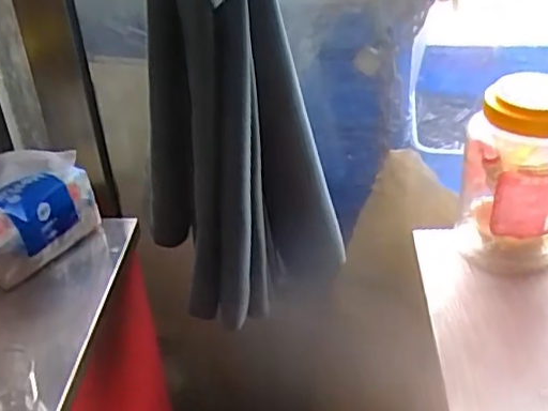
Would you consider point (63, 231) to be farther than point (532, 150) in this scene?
Yes

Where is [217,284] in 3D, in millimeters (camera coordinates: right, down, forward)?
(-63, 88, 751)

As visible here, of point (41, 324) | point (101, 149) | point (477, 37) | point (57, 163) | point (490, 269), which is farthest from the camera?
point (477, 37)

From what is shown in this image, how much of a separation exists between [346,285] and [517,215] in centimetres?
61.9

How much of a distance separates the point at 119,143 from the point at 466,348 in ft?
1.815

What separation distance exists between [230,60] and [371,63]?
18.90 inches

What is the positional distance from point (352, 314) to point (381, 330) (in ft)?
0.196

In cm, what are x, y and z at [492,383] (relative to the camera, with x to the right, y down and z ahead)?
(17.5, 14.3, 53.1)

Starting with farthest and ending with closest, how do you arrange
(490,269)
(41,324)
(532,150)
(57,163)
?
(57,163) → (41,324) → (490,269) → (532,150)

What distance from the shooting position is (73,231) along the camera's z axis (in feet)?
2.693

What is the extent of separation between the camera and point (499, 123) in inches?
23.30

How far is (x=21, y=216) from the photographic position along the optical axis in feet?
2.469

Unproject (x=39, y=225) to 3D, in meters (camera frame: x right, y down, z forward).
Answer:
(-0.268, 0.023, 0.776)

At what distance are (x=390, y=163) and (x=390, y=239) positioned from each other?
14.2cm

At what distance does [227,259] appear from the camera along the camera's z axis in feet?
2.419

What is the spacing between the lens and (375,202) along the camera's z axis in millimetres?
1079

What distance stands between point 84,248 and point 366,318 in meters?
0.572

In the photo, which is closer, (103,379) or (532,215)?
(532,215)

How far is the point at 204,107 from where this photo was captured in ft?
2.225

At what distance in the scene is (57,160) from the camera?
0.796m

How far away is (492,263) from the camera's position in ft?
2.123

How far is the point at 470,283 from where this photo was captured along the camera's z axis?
63.8cm

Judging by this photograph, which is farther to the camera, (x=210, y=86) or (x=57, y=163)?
(x=57, y=163)
